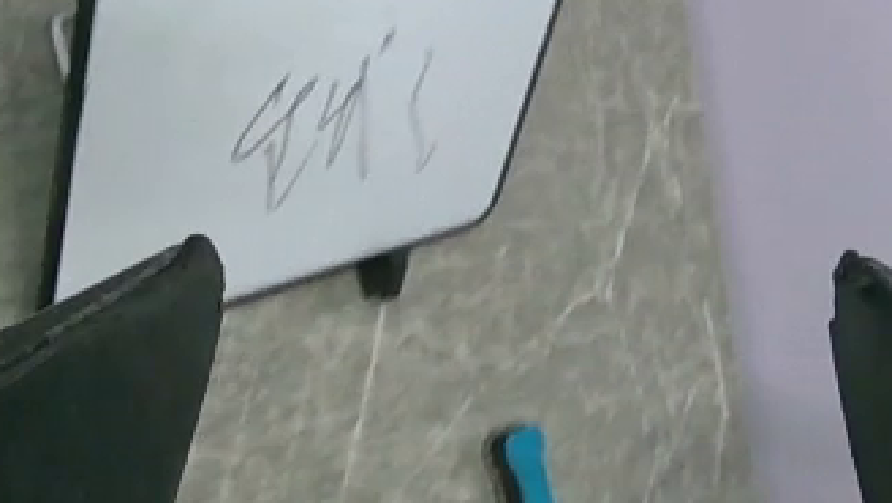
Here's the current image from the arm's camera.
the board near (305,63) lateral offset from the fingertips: 4.5 inches left
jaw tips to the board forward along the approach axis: 9.9 inches
